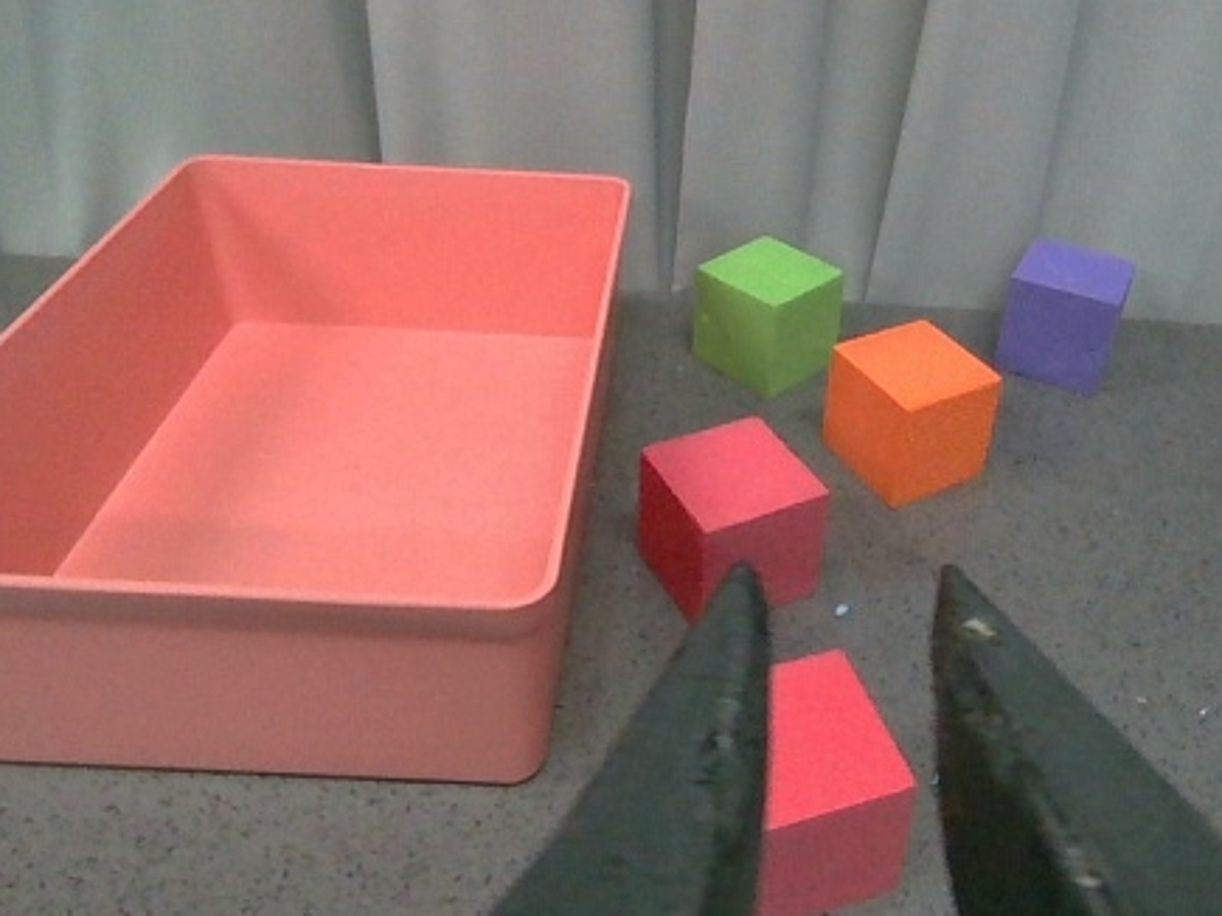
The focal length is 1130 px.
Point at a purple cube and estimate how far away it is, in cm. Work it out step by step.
Pixel: (1063, 307)
Edges: (1042, 379), (1081, 247)
Size in the image = sqrt((1081 - 1042)**2 + (379 - 247)**2) = 138 px
True size ~ 8.2 cm
Depth = focal length * true size / size in the image = 1130 * 8.2 / 138 = 67.1 cm
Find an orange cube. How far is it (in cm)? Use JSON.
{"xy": [914, 400], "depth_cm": 53.7}
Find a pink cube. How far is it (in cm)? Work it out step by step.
Pixel: (838, 774)
Edges: (832, 908), (848, 661)
Size in the image = sqrt((848 - 832)**2 + (908 - 661)**2) = 248 px
True size ~ 8.1 cm
Depth = focal length * true size / size in the image = 1130 * 8.1 / 248 = 36.9 cm
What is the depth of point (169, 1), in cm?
63.3
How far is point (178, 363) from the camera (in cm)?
60.1
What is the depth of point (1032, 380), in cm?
67.3
